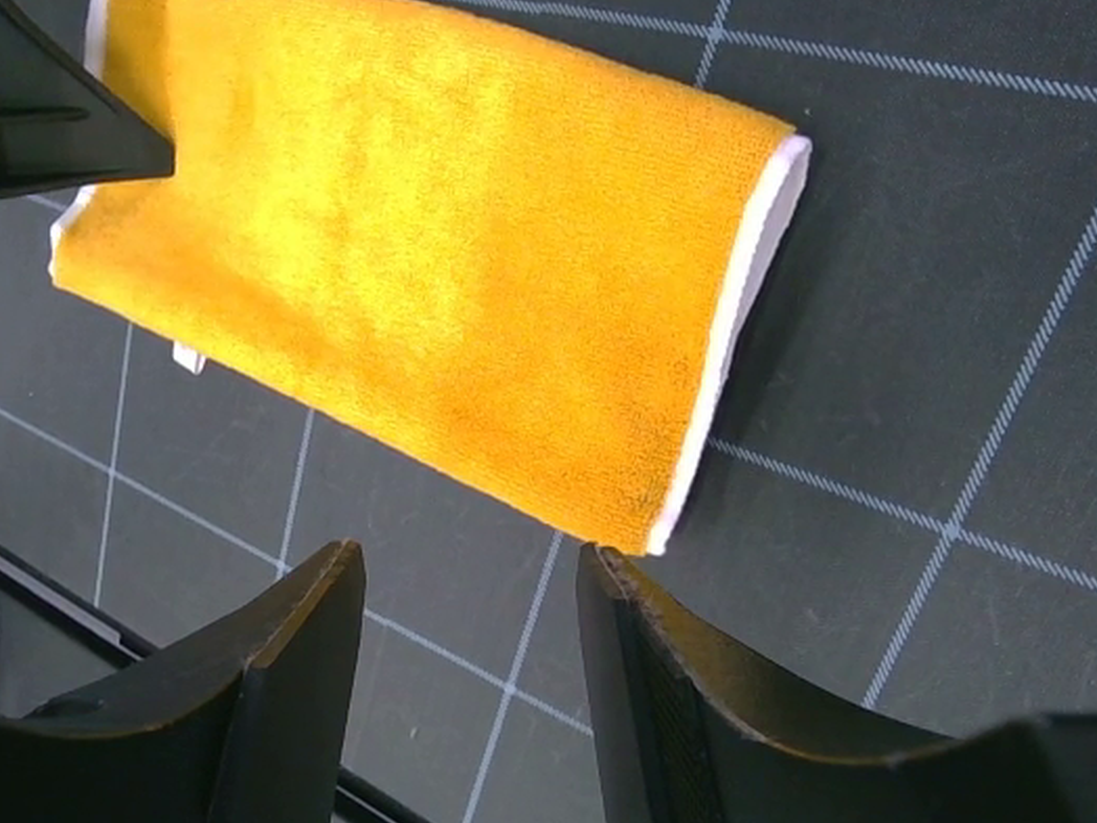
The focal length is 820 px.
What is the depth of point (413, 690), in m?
0.313
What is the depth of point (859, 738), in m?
0.065
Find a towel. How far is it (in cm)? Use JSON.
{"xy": [419, 254], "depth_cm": 25.9}
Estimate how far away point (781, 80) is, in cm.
21.9
